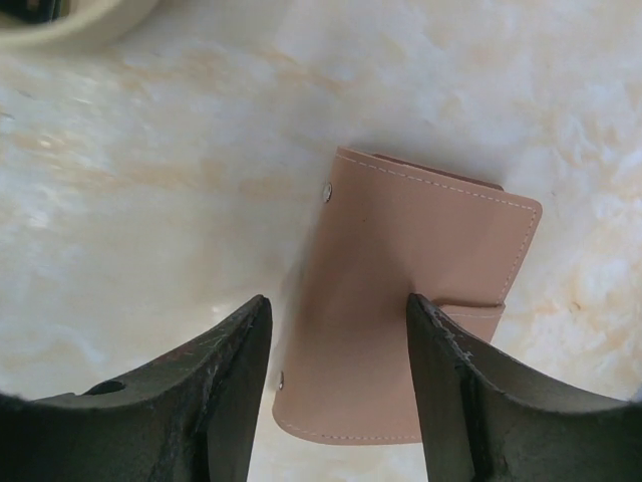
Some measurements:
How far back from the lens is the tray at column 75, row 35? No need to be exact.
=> 13 cm.
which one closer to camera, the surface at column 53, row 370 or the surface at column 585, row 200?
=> The surface at column 53, row 370.
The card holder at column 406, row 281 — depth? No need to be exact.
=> 15 cm.
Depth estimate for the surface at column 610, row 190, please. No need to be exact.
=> 18 cm.
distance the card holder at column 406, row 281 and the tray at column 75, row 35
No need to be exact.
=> 13 cm.
